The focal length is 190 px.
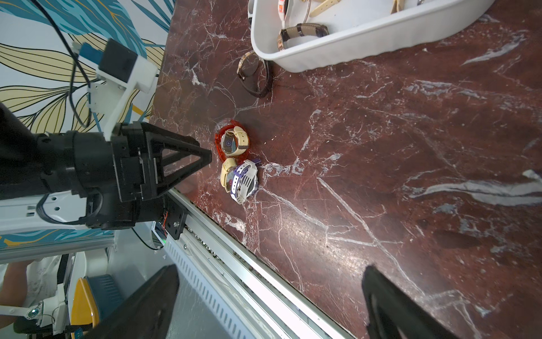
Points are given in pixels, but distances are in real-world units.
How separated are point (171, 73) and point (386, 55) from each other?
0.539 m

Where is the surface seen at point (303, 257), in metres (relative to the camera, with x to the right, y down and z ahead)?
(0.049, 0.112, 0.252)

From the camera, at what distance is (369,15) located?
227mm

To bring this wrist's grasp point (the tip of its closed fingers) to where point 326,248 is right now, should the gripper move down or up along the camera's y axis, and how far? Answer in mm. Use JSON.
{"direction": "down", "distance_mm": 43}

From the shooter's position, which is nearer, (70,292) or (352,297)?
(352,297)

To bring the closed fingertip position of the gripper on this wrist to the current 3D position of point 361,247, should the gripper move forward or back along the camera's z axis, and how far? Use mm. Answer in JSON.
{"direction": "forward", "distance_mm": 116}

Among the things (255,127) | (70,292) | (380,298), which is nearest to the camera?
(380,298)

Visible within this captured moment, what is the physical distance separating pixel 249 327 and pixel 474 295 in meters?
0.272

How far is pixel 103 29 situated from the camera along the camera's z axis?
0.537 metres

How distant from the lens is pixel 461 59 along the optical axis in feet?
0.578

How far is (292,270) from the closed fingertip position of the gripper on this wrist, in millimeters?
187

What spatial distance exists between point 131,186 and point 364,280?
0.217m

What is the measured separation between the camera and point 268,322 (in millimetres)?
272

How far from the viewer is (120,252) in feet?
2.078

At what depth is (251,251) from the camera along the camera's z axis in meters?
0.307

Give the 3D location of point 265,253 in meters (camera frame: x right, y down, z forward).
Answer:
(0.000, 0.122, 0.289)

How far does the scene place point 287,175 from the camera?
0.279 meters

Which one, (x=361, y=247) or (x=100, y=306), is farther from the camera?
(x=100, y=306)

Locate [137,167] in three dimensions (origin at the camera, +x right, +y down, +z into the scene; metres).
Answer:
(-0.133, 0.001, 0.198)

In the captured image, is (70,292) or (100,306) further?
(70,292)

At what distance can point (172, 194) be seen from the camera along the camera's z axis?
0.472 m

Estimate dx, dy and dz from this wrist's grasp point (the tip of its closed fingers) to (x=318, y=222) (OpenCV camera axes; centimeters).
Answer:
(6.6, 1.6, 14.9)

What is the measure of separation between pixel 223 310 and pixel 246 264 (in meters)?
0.090

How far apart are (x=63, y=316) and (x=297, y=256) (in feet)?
4.326

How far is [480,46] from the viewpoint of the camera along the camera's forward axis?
17.0cm

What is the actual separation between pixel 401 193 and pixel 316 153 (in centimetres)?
10.2

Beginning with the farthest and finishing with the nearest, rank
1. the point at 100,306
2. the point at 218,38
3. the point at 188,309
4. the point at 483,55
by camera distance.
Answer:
the point at 100,306 > the point at 218,38 > the point at 188,309 > the point at 483,55
